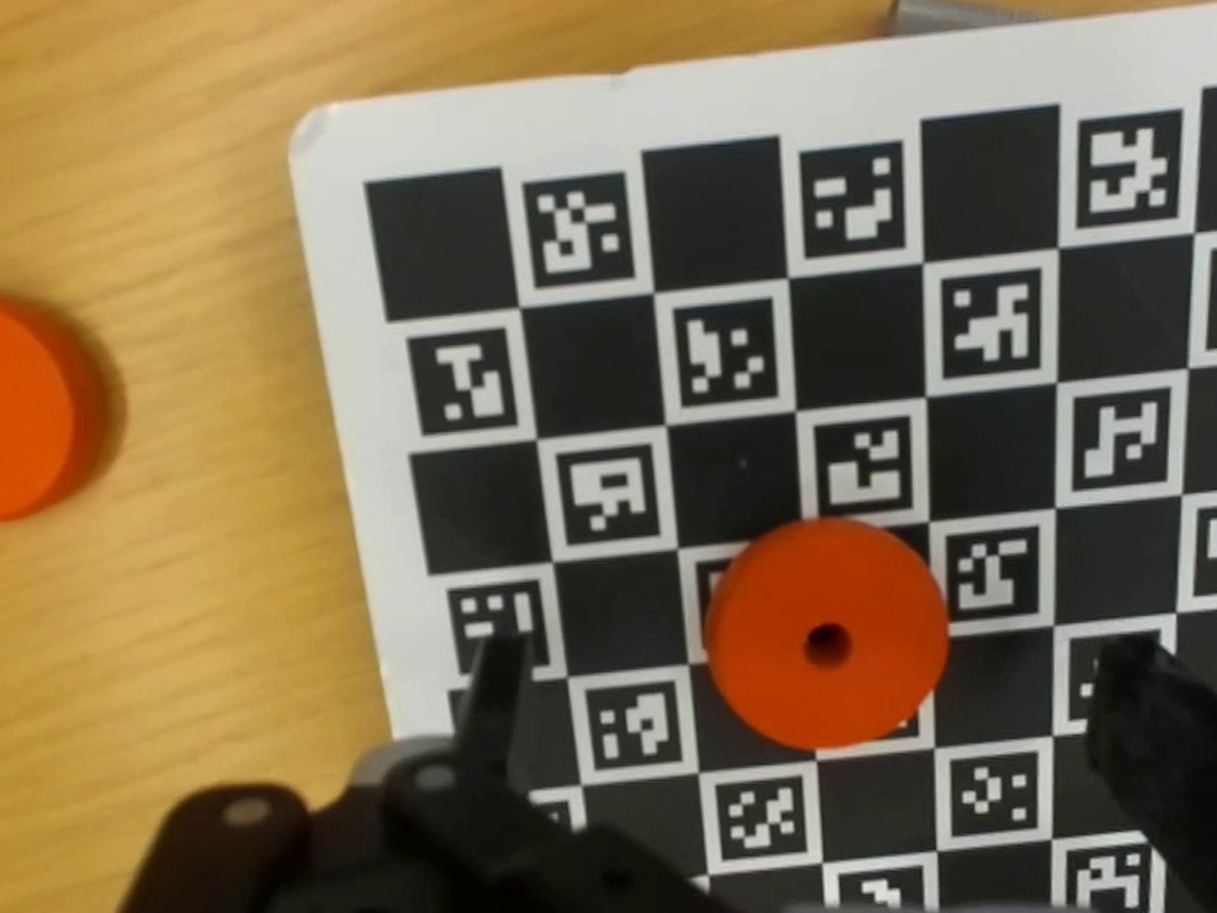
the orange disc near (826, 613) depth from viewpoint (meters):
0.162
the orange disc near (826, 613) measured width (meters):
0.037
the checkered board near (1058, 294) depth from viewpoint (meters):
0.159
